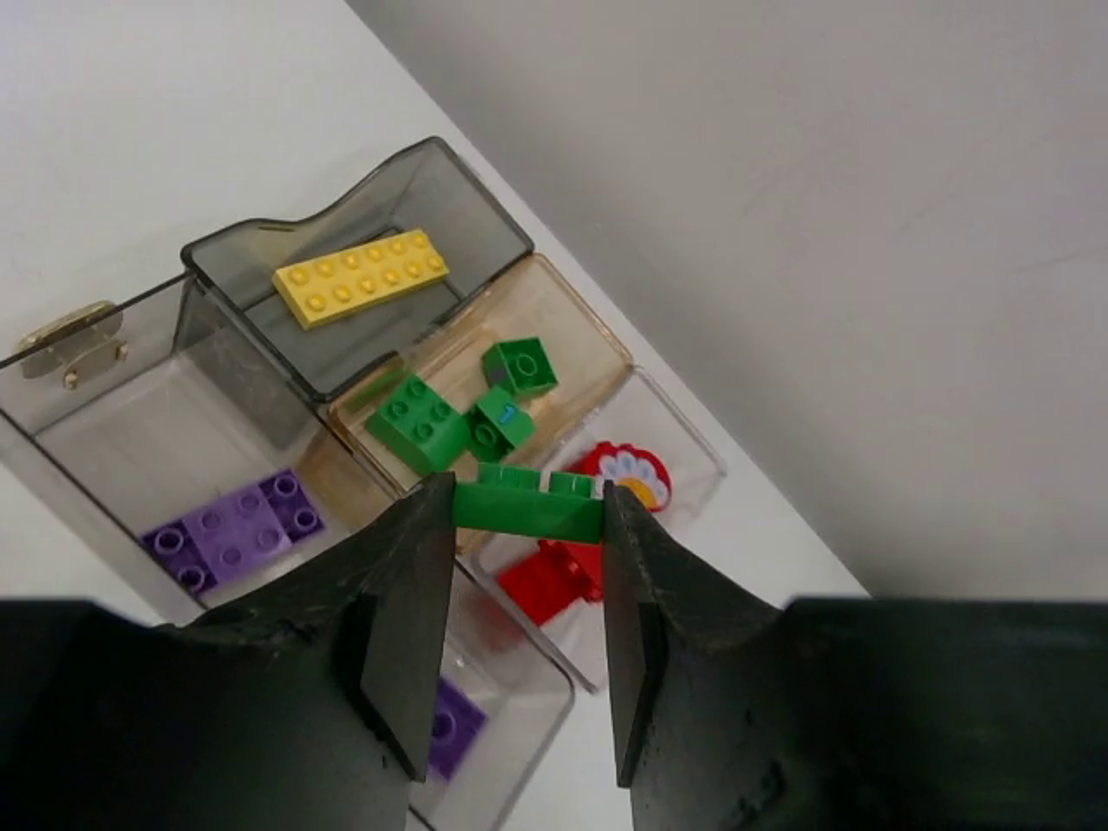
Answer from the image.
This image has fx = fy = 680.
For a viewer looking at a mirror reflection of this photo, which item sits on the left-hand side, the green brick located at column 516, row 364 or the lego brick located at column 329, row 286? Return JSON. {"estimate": "the green brick"}
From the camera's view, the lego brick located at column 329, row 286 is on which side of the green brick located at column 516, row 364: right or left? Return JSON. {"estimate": "left"}
